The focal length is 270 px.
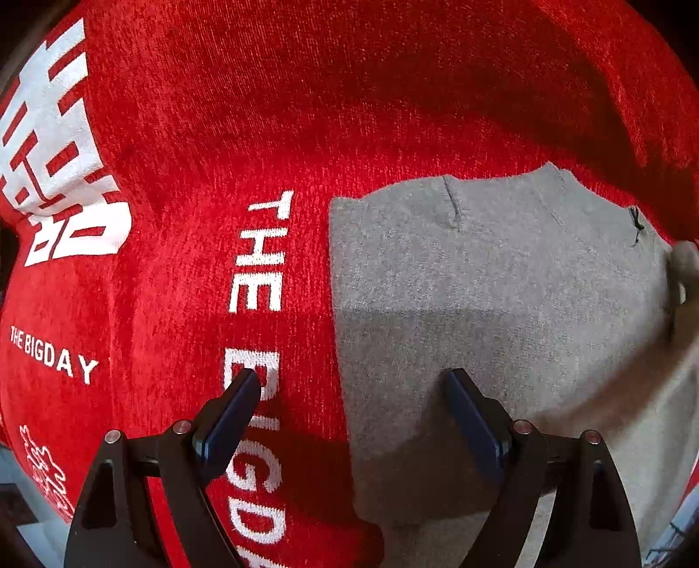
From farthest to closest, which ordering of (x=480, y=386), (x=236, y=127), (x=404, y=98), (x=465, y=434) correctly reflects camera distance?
(x=236, y=127)
(x=404, y=98)
(x=480, y=386)
(x=465, y=434)

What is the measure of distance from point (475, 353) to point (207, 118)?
230mm

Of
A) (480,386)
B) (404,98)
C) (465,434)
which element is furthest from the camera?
(404,98)

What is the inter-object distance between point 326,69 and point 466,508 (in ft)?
0.809

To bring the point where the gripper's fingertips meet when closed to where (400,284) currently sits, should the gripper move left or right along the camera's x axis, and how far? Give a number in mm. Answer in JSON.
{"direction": "right", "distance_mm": 24}

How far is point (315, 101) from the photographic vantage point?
0.455 ft

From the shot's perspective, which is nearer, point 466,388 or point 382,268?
point 466,388

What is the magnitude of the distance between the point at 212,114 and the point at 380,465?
0.242 meters

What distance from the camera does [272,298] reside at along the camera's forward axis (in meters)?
0.148

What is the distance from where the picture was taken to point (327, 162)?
0.177 m

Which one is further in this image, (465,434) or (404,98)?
(404,98)

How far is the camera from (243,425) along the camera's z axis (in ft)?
0.308

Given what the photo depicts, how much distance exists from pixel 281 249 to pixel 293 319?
47mm

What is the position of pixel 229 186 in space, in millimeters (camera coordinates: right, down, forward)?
(-98, -89, 188)

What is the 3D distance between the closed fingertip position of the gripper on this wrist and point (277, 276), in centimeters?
6.7

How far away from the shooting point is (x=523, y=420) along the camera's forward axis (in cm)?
7.2

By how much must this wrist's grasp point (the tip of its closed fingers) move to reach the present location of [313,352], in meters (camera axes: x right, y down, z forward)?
(-0.019, -0.007, 0.005)

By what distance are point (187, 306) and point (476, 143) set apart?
0.230 metres

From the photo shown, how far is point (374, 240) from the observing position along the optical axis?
0.140 meters

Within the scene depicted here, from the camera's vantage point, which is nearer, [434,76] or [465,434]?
[465,434]

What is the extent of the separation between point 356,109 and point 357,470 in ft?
0.677

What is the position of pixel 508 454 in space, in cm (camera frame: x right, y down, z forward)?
(4.7, 4.8, 6.1)

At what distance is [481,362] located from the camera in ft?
0.377

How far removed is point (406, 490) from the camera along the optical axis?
99 millimetres

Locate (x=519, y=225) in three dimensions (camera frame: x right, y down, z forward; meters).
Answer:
(0.107, -0.046, 0.143)

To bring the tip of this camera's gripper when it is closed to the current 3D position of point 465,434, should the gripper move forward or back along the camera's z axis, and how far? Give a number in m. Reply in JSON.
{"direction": "back", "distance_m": 0.043}

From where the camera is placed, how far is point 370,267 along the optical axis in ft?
0.438
